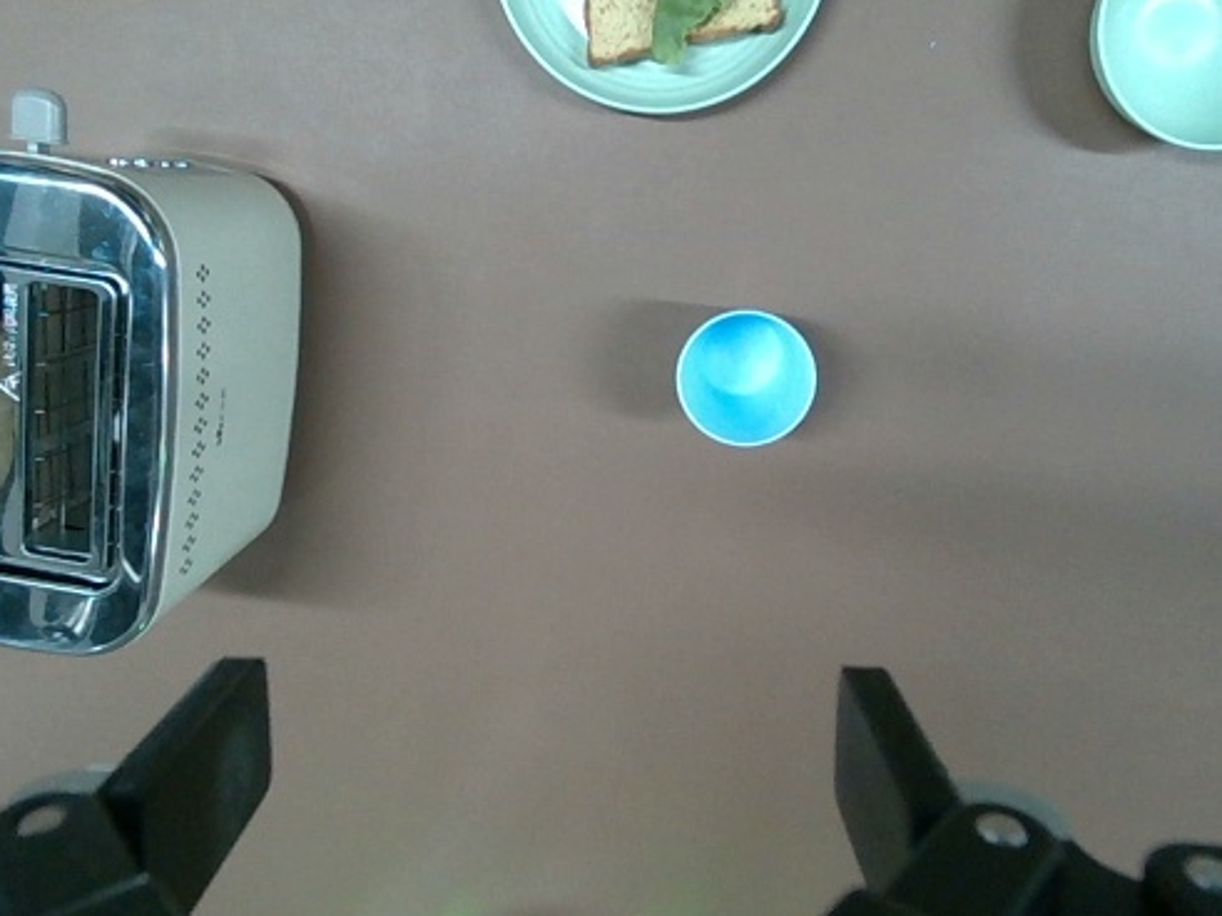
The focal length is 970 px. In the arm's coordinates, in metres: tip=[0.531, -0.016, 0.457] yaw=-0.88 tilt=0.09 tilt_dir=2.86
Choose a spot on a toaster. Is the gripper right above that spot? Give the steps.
Toaster: pixel (222, 372)
Going straight down, the gripper lands at: (651, 352)
Error right in the image ≈ -0.225 m
Error up in the image ≈ 0.008 m, ignoring height (the point only appears below the landing spot because of the viewpoint)
Image right, in the arm's axes = (cos(yaw), sin(yaw)) = (cos(-0.88), sin(-0.88)) = (0.637, -0.771)
Image up, in the arm's axes = (-sin(yaw), cos(yaw)) = (0.771, 0.637)
Move = error right × image right + error up × image up = -0.225 × (0.637, -0.771) + 0.008 × (0.771, 0.637) = (-0.137, 0.179) m
New position = tip + move = (0.531, -0.016) + (-0.137, 0.179) = (0.394, 0.163) m
Length of the move = √((-0.137)² + 0.179²) = 0.225 m
Lined up (within 0.02 m)? 0.225 ≥ 0.02, so no
